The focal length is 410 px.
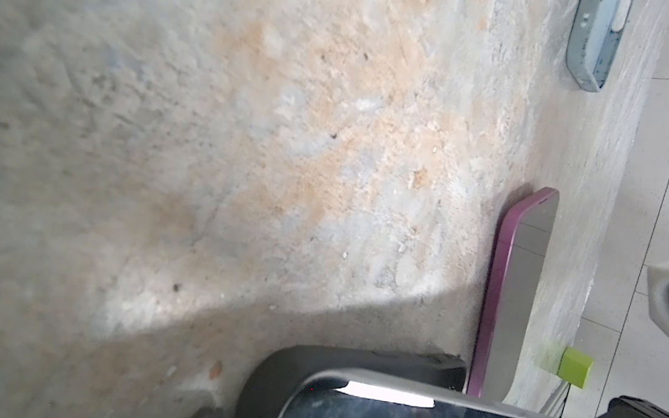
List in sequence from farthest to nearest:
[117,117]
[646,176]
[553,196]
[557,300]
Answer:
[646,176] > [557,300] > [553,196] > [117,117]

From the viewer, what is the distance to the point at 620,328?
23.86 inches

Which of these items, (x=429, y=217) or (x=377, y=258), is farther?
(x=429, y=217)

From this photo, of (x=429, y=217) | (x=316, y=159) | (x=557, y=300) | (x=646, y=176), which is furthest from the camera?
(x=646, y=176)

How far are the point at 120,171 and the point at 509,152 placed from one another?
18.7 centimetres

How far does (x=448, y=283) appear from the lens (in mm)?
189

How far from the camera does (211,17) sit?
71 millimetres

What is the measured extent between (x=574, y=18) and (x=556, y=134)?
65 mm

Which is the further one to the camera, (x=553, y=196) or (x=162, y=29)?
(x=553, y=196)

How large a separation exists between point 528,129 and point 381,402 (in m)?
0.17

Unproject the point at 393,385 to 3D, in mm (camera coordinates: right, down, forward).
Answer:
(16, 46, 116)

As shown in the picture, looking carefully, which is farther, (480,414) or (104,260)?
(480,414)

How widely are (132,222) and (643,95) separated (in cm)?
63.2

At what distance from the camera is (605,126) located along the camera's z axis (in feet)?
1.26

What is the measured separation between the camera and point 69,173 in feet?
0.20

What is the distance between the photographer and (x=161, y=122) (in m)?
0.07

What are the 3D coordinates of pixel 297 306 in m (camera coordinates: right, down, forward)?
(-0.010, 0.025, 0.111)

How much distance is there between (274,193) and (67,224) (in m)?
0.04

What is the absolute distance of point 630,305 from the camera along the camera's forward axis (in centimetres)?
59.7

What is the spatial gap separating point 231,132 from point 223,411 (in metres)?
0.06

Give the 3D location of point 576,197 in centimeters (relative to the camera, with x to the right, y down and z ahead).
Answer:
(20.7, -0.9, 36.0)

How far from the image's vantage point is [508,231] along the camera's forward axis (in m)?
0.21

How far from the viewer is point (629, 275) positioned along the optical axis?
1.965 feet
